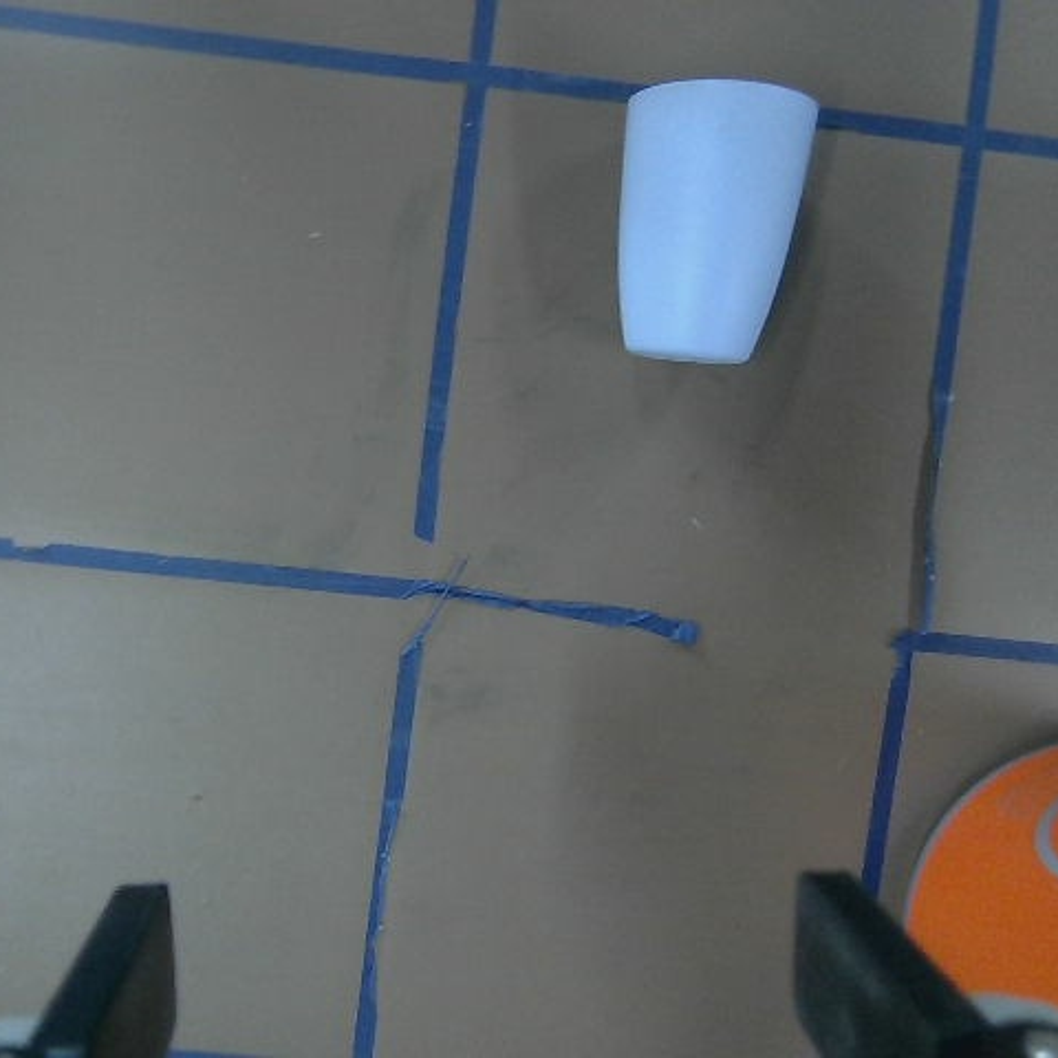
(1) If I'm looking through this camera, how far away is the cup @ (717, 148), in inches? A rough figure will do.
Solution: 16 in.
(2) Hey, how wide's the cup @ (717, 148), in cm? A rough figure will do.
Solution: 7 cm
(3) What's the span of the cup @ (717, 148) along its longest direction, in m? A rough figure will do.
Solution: Approximately 0.11 m.
